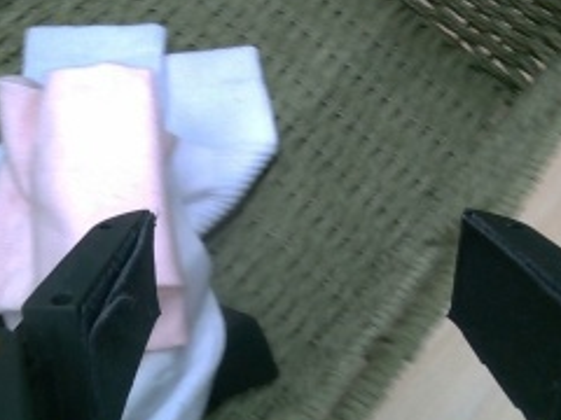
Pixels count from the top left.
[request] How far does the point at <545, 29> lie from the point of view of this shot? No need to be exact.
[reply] Estimated at 26 cm.
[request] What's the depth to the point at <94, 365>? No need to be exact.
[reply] Around 7 cm.
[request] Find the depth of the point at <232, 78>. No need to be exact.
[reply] 26 cm.
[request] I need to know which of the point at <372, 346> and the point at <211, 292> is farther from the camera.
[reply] The point at <211, 292> lies farther out.
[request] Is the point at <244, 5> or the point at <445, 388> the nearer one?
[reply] Going with the point at <445, 388>.
